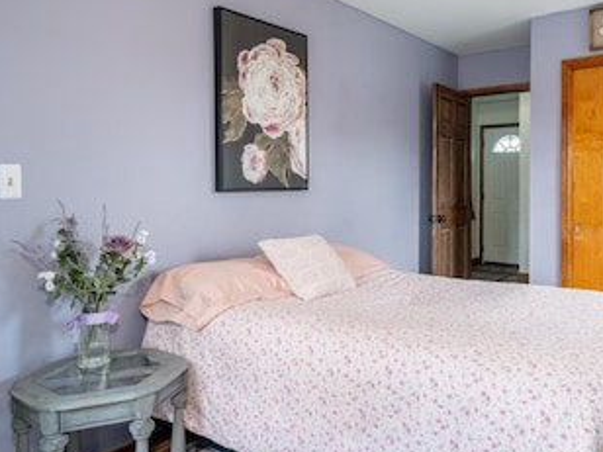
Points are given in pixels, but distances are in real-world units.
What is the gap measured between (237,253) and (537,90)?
243 cm

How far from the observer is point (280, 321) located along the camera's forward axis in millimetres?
1919

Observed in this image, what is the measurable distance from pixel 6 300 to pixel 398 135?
9.20 feet

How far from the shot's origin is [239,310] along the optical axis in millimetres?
2090

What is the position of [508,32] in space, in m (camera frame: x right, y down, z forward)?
(1.69, -1.58, 3.68)

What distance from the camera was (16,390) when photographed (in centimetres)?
184

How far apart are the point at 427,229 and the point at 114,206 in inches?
110

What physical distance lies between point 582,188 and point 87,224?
3076mm

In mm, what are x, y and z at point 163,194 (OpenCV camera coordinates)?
(-637, -160, 2476)

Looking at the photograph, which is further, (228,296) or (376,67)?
(376,67)

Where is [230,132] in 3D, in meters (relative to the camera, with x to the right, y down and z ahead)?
(-0.36, -0.51, 2.68)

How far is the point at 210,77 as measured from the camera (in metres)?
2.61

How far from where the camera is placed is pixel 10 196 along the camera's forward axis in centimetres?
203

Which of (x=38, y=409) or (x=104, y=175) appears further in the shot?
(x=104, y=175)

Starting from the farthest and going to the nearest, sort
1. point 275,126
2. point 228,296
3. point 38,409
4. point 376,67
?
point 376,67 > point 275,126 > point 228,296 > point 38,409

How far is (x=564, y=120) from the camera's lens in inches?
127

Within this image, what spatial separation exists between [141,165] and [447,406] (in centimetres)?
172

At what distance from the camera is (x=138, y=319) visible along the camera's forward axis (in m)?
2.43

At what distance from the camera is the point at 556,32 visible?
10.6 ft

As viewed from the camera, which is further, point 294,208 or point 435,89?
point 435,89

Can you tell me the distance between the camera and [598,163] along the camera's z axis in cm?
315

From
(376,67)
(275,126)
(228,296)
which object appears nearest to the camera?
(228,296)

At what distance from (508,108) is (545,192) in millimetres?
3723
